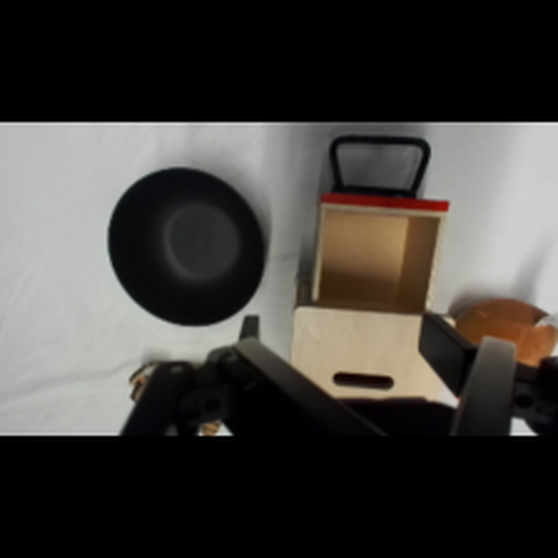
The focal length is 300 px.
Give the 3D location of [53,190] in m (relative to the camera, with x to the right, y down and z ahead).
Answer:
(-0.286, -0.117, 0.381)

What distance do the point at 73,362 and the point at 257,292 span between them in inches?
12.06

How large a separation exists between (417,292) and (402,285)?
4.8cm

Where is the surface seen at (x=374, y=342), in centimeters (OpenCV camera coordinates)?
(9.0, 5.7, 28.7)

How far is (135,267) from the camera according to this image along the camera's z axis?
36.1 cm

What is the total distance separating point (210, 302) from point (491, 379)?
327 millimetres

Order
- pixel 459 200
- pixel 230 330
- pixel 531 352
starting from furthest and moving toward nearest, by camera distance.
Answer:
pixel 230 330 > pixel 459 200 > pixel 531 352

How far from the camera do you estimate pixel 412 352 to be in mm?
286

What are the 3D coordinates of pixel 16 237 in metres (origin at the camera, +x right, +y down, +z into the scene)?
(-0.352, -0.060, 0.402)

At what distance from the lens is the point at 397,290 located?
0.367 m

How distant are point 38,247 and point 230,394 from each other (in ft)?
1.435

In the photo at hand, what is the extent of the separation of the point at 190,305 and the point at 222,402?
0.289m

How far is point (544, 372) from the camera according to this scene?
0.103m

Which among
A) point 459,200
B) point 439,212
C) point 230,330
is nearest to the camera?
point 439,212

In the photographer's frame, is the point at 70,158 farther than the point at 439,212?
Yes

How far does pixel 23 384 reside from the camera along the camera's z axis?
1.550 ft

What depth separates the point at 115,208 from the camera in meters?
0.321

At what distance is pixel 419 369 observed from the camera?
28.9 cm

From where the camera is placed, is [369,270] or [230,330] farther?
[230,330]

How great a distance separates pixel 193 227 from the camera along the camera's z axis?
38.1cm

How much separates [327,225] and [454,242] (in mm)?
157

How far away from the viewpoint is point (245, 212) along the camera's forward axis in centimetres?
33.4

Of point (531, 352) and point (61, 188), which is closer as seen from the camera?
point (531, 352)
